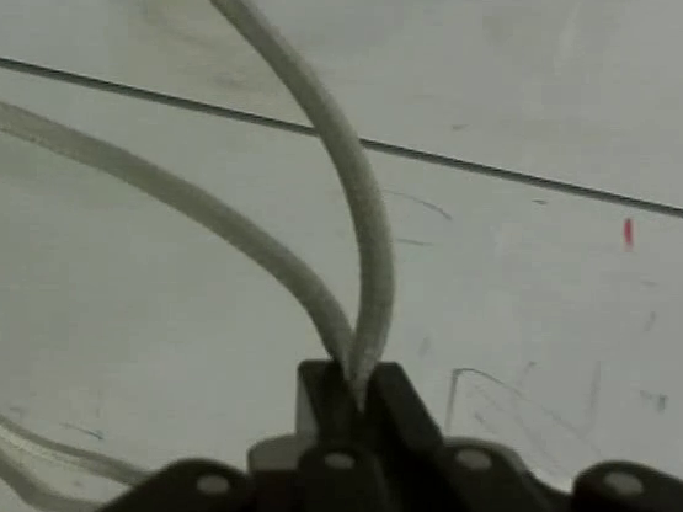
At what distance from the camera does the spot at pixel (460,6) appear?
45.7cm

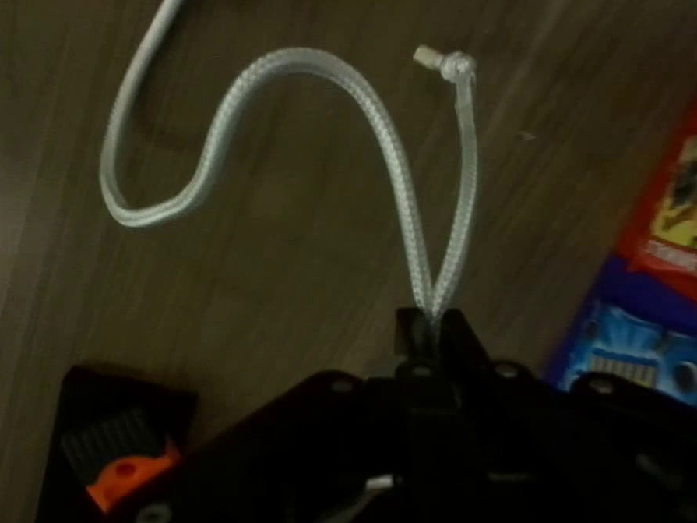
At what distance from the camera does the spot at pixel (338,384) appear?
12.0cm

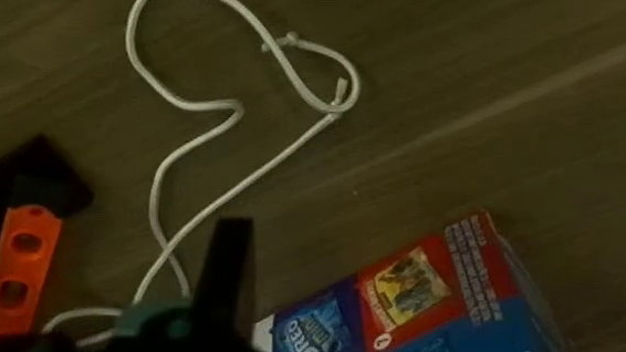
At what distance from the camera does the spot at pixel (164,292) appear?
68.1cm

